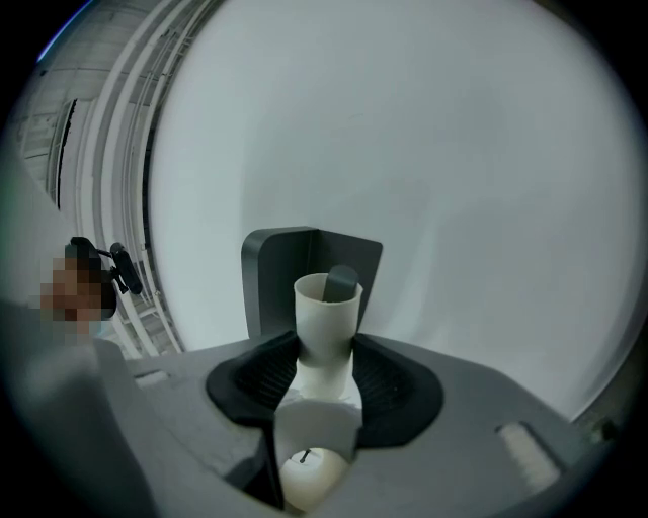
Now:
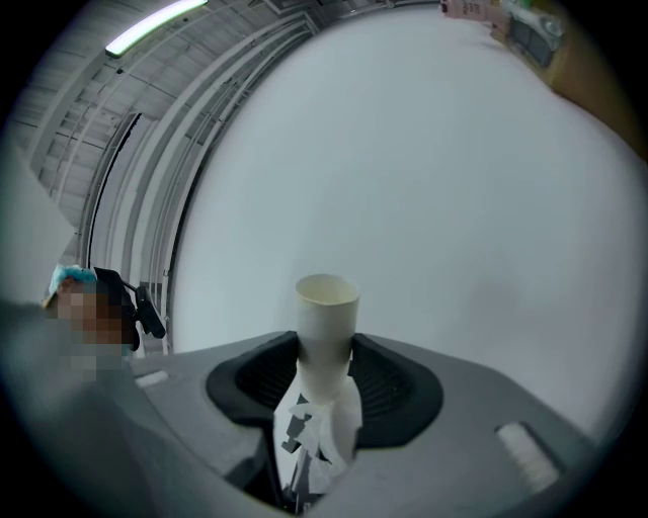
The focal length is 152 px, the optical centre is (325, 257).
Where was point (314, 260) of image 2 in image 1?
[267, 141]
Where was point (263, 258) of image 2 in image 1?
[219, 169]
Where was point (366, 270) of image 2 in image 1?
[322, 126]
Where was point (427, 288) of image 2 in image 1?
[398, 124]
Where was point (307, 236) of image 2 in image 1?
[257, 122]
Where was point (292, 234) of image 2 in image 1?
[242, 129]
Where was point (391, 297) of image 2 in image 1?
[356, 144]
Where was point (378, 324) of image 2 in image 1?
[346, 179]
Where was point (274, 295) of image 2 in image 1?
[233, 200]
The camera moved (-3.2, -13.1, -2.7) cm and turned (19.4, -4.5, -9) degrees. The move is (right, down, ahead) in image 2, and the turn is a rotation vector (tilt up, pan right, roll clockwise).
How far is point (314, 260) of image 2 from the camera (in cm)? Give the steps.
Same point in image 1: (267, 141)
Lens distortion: too large to triangulate
Depth by eye ≈ 30.1 cm
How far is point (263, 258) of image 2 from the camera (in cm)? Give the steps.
Same point in image 1: (219, 169)
Lens distortion: too large to triangulate
Depth by eye ≈ 38.2 cm
